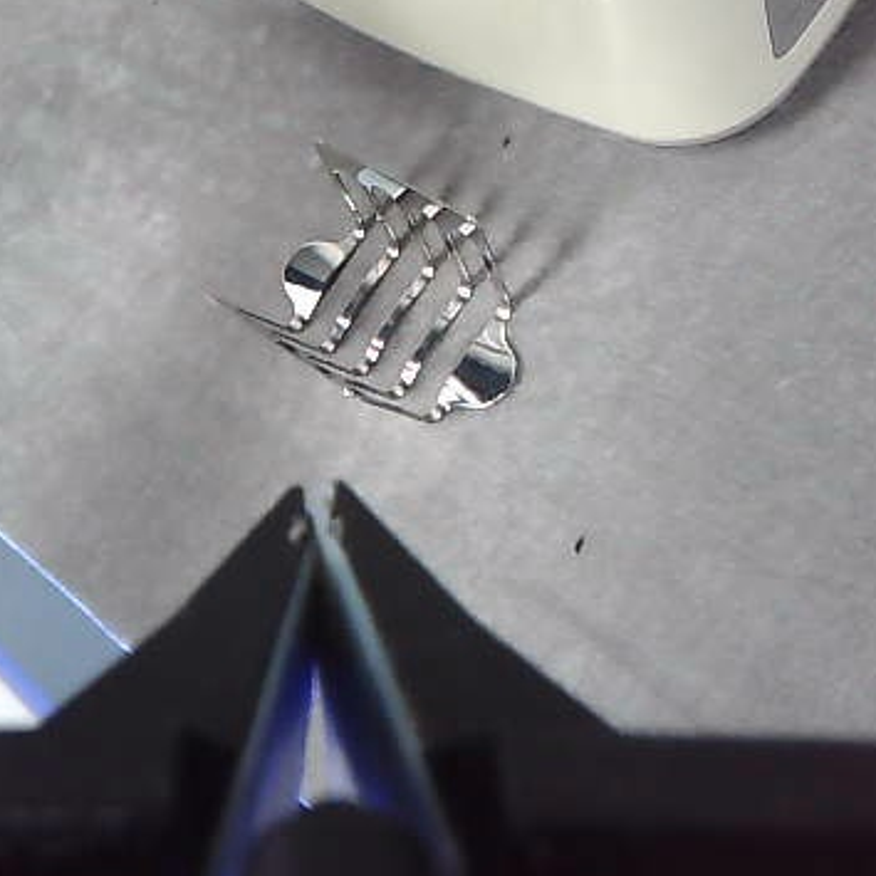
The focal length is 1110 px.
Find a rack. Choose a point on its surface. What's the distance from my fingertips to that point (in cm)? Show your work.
Where the fingertips would meet: pixel (328, 566), depth ≈ 12.3 cm
Rack: pixel (392, 313), depth ≈ 44.8 cm
Ahead = object depth − fingertip depth = 44.8 − 12.3 = 32.5 cm
Right of the fingertips ≈ 2.8 cm
Down from the fingertips ≈ -2.4 cm
Distance = √(ahead² + right² + down²) = √(32.5² + 2.8² + (-2.4)²) = 32.7 cm
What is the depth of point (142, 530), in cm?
46.3
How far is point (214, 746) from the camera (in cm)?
6.9
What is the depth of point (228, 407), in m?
0.466
